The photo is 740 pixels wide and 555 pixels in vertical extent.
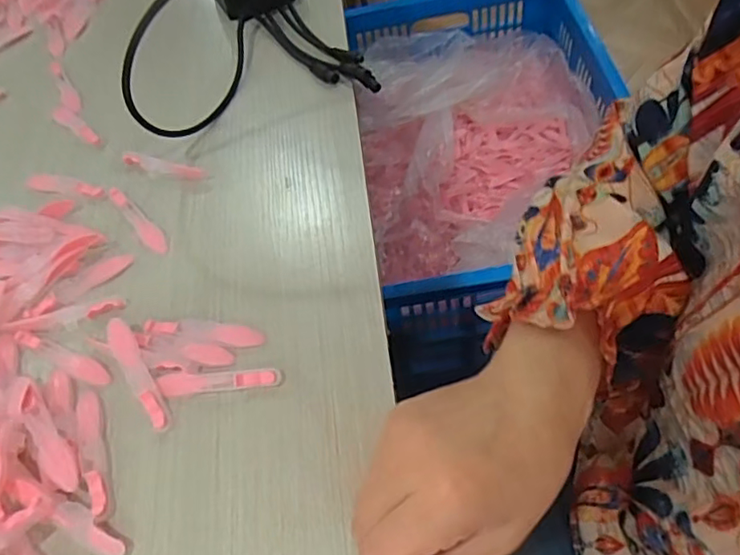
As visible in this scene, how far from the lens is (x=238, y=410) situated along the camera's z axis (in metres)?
0.337

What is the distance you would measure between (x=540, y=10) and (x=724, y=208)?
96.2 cm

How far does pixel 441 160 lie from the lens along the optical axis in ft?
3.134

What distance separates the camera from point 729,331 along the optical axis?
0.822 ft

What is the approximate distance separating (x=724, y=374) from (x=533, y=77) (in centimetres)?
88.1

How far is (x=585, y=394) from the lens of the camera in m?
0.271

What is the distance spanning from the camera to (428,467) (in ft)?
0.743

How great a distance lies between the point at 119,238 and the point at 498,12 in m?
0.959

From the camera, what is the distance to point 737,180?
253 mm

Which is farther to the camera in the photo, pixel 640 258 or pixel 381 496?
pixel 640 258

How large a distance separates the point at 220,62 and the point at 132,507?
40.2cm

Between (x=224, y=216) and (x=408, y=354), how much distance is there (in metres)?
0.549

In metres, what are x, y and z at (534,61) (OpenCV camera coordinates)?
(0.292, -0.384, 1.026)

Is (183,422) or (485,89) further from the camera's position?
(485,89)

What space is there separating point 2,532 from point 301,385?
0.545ft

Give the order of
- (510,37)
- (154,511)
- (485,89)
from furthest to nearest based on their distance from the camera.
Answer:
1. (510,37)
2. (485,89)
3. (154,511)

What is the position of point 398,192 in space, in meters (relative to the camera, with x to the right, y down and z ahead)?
(0.047, -0.142, 0.961)

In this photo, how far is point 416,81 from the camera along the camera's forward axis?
3.371 feet

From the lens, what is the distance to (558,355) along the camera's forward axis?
278mm

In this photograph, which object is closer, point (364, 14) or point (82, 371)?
point (82, 371)

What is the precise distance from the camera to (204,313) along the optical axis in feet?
1.221

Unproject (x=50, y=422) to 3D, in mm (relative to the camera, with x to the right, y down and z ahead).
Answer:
(-183, 83, 331)

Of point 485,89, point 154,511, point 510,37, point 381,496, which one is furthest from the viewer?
point 510,37
